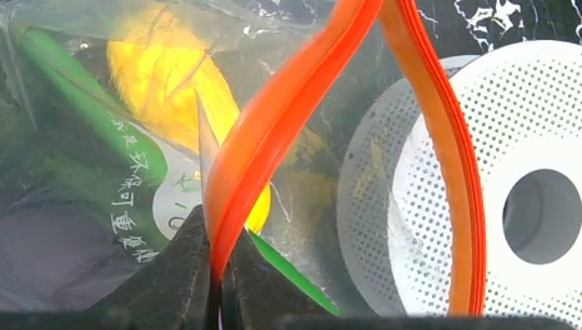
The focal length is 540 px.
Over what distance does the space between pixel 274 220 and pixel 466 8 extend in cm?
19.4

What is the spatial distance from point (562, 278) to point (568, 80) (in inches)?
4.45

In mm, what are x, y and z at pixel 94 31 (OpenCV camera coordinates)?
(-102, -69, 269)

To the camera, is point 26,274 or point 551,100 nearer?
point 26,274

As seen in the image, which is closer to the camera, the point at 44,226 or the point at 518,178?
the point at 44,226

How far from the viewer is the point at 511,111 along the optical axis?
0.31 metres

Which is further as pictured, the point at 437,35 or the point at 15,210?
the point at 437,35

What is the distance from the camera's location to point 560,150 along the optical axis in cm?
32.4

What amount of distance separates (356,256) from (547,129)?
0.423 feet

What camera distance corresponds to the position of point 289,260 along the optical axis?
34.3 cm

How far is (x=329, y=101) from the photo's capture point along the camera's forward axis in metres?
0.35

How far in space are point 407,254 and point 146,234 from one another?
0.456ft

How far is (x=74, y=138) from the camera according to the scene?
272 mm

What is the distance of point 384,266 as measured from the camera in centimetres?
30.1

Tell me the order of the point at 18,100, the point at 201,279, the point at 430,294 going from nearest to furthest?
1. the point at 201,279
2. the point at 18,100
3. the point at 430,294

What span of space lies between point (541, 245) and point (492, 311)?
61mm

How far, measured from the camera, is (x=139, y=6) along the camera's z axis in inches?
10.88

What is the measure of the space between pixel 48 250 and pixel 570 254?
0.30 meters

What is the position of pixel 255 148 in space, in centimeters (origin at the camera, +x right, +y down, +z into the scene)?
(-0.8, -0.3, 11.1)

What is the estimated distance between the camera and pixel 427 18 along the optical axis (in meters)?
0.37

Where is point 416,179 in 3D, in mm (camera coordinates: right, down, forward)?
(65, 7, 294)

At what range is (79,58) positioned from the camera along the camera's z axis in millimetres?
266

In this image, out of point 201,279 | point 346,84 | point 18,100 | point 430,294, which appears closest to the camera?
point 201,279
